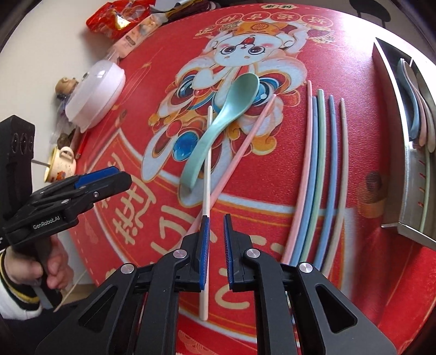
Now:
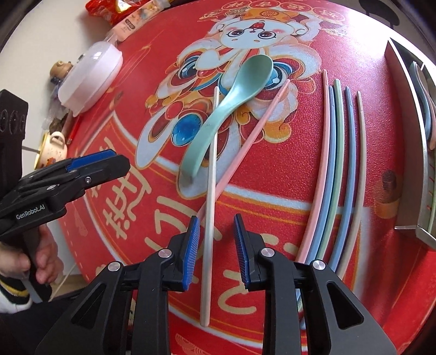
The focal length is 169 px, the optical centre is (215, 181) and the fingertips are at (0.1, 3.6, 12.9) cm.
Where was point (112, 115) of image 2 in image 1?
[118, 133]
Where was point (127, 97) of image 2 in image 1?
[131, 115]
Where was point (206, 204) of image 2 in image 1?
[202, 211]
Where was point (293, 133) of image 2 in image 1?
[278, 145]
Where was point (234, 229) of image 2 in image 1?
[224, 231]
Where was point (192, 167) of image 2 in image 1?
[190, 180]
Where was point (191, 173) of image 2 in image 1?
[189, 185]
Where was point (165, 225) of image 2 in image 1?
[169, 231]
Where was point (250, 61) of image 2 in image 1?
[239, 80]
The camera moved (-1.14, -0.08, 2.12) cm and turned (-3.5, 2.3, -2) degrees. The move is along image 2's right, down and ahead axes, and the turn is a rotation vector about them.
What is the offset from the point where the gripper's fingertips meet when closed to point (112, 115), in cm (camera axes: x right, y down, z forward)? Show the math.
Same point in image 1: (118, 133)
Lens distortion: too large to triangulate
Depth ≈ 24.1 cm
Right of the camera ≈ -18.0 cm
Down from the camera ≈ -11.6 cm
From the fingertips = (right, down, depth) − fingertips = (-18.0, -11.6, 24.1) − (0.1, 3.6, 12.9) = (-18.1, -15.2, 11.2) cm
Would closing now pinch that exact spot? no
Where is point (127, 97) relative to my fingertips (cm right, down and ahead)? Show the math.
Same point in image 1: (131, 115)
Lens distortion: too large to triangulate
Depth ≈ 24.0 cm
Right of the camera ≈ -15.5 cm
Down from the camera ≈ -14.8 cm
From the fingertips = (right, down, depth) − fingertips = (-15.5, -14.8, 24.0) − (0.1, 3.6, 12.9) = (-15.6, -18.4, 11.1) cm
Would closing now pinch that exact spot? no
